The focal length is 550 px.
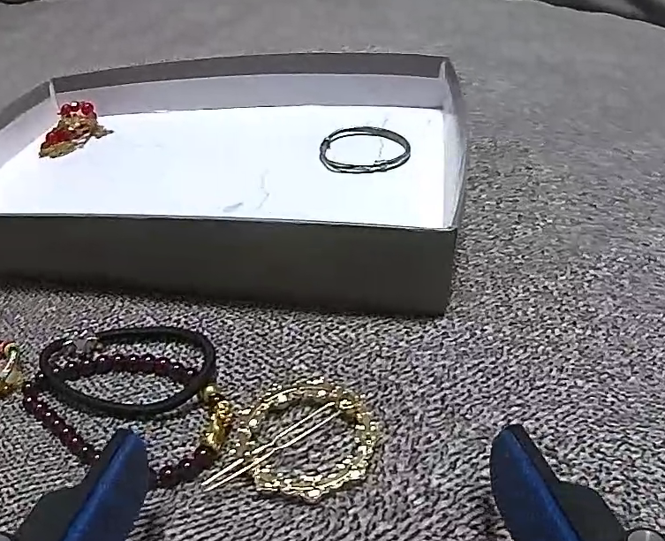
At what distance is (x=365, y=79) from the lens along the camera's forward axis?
326 mm

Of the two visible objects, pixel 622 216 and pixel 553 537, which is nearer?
pixel 553 537

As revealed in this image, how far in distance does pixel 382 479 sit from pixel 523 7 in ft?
2.071

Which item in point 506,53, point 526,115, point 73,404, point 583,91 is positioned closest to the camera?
point 73,404

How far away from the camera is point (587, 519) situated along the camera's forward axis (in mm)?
74

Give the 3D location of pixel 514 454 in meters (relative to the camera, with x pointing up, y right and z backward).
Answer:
(-0.037, 0.037, -0.101)

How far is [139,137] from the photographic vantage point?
1.078 ft

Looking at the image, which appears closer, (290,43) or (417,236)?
(417,236)

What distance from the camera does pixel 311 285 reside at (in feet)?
0.612

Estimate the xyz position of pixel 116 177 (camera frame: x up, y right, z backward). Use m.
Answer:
(0.054, -0.121, -0.287)

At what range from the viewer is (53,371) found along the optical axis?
164 mm

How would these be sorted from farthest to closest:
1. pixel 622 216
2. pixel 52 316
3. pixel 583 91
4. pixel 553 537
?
pixel 583 91 > pixel 622 216 > pixel 52 316 > pixel 553 537

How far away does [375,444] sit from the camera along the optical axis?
14.3 cm

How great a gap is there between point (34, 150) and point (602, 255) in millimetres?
352

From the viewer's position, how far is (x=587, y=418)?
0.145 meters

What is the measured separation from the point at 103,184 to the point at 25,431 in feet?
0.557

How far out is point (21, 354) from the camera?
17.6cm

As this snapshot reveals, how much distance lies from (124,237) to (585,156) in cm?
24.3

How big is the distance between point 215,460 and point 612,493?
110mm

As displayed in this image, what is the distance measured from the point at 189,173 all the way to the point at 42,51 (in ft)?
1.441

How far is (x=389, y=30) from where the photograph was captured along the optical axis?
0.497 meters

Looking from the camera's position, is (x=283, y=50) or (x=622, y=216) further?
(x=283, y=50)

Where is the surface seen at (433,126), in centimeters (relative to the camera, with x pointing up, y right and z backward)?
(8.3, 5.8, -30.5)
